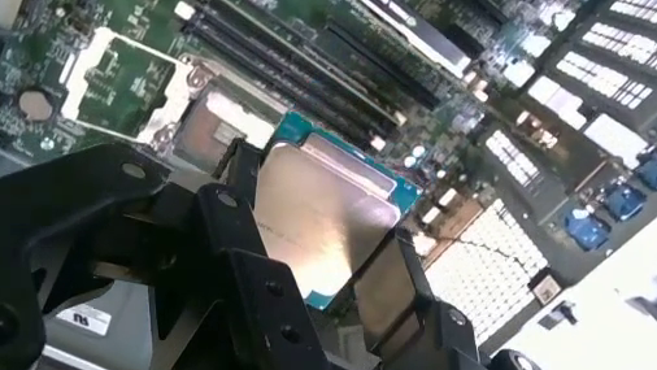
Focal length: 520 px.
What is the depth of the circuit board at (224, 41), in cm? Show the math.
True size ≈ 31.9 cm
Edge pixels: (8, 41), (520, 41)
Size in pixels = 520 - 8 = 512 px
Depth = focal length · true size / size in pixels = 520 · 31.9 / 512 = 32.4 cm
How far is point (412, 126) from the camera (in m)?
0.349
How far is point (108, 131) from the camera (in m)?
0.345
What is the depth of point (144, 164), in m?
0.108
